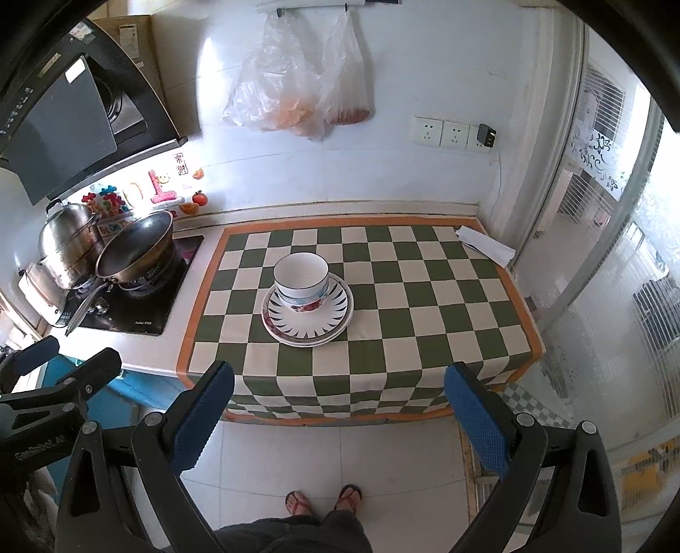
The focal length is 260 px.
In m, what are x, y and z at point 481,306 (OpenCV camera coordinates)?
(0.352, 0.041, 0.601)

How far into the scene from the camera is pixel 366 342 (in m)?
0.55

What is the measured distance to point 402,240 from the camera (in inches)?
29.95

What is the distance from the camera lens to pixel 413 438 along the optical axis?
1.07 meters

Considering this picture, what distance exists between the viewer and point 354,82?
487 mm

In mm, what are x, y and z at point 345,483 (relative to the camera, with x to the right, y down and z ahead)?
(16, 855, 941)

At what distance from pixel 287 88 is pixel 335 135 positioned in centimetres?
23.4

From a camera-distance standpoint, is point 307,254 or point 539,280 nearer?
point 307,254

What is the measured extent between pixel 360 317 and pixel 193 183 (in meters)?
0.69

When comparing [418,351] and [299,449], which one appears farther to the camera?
[299,449]

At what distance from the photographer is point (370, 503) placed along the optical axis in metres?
0.87

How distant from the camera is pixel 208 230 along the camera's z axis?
830mm

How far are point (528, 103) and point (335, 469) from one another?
153.9 centimetres

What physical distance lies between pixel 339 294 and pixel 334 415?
0.36m

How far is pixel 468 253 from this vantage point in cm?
72.3

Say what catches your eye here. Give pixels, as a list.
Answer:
- sliding glass door (616, 277)

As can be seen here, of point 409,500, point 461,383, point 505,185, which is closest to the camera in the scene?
point 461,383

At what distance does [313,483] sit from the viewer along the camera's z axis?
0.94m
